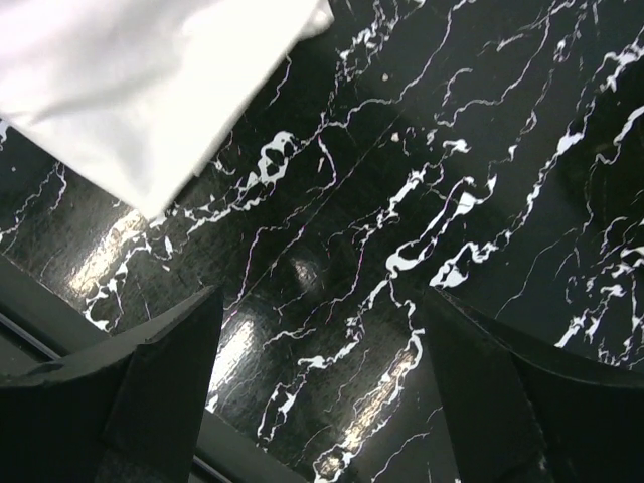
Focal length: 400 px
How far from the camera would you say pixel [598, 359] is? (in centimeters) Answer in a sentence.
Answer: The camera sees pixel [598, 359] at a depth of 34.1 cm.
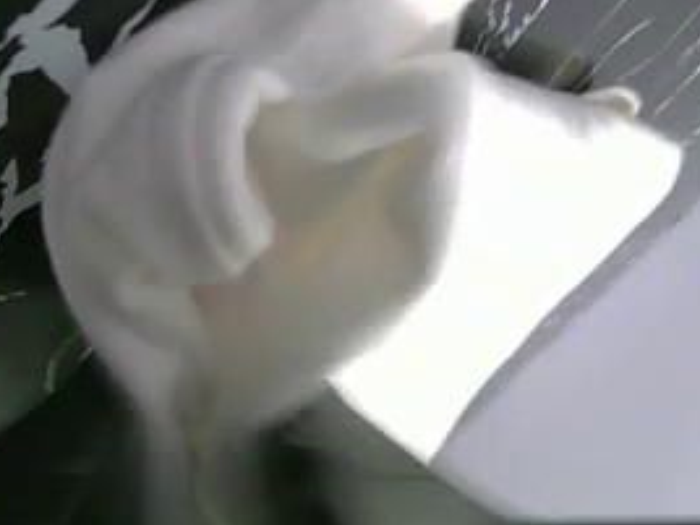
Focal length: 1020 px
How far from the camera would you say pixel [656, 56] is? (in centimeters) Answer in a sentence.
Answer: The camera sees pixel [656, 56] at a depth of 28.3 cm.
